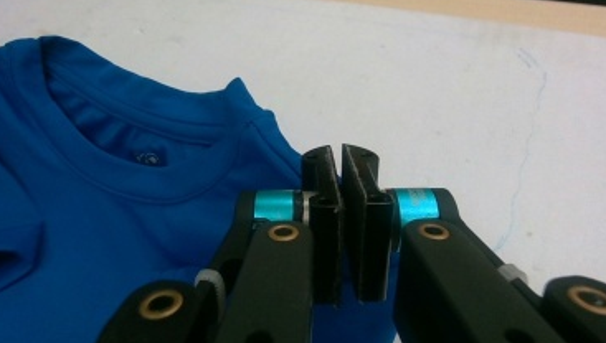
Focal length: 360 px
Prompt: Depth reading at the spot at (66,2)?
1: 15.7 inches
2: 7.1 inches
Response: 1

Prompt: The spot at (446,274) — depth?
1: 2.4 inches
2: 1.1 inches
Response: 1

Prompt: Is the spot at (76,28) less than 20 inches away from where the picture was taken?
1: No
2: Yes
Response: 2

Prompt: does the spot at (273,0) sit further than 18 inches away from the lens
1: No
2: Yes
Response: 1

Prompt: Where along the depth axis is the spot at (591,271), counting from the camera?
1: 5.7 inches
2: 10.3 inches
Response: 1

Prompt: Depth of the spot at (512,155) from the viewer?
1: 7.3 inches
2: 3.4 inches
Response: 1

